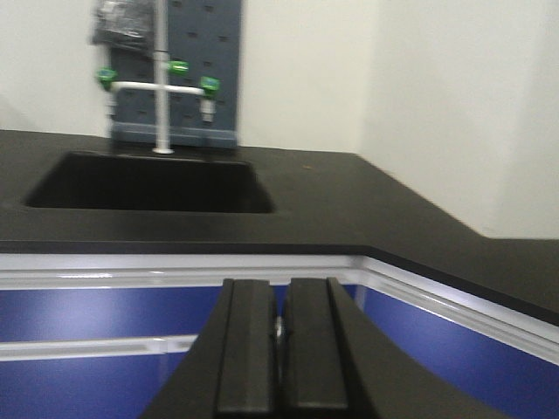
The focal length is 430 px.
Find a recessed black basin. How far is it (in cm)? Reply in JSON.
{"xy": [86, 181], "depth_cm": 117.1}
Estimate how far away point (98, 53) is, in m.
1.295
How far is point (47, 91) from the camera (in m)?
1.304
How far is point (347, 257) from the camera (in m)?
0.826
